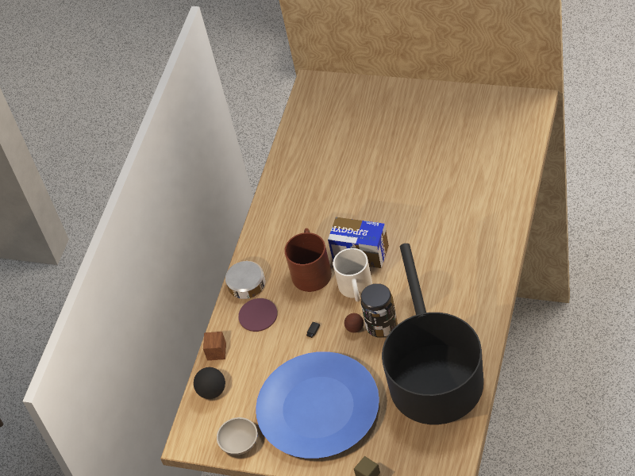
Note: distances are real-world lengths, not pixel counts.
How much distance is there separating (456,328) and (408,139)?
0.61 m

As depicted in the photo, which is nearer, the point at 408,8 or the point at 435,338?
the point at 435,338

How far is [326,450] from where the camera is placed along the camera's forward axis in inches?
117.50

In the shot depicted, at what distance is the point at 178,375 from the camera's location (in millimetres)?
3764

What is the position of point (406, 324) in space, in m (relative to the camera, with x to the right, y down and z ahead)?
(0.181, 0.177, 3.037)

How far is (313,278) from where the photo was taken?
321.6 cm

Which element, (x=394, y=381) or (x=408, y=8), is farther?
(x=408, y=8)

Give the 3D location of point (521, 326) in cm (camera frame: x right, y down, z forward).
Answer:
(56.8, 24.7, 415.5)

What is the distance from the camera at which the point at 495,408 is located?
4.00 meters

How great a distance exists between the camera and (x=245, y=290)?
10.632 ft

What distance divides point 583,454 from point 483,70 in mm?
1071

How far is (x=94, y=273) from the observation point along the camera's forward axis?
3194 mm

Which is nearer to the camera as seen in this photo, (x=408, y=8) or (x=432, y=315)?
(x=432, y=315)

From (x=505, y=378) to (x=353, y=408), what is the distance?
1.10m

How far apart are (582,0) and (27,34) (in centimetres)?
191.7

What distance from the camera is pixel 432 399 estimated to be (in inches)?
114.95

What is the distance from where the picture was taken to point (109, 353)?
3320 millimetres
